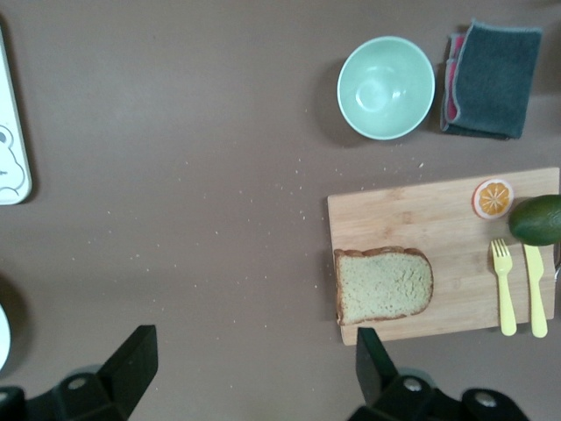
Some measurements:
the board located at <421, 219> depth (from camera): 19.3 inches
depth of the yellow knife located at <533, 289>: 20.0 inches
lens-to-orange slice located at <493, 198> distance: 18.8 inches
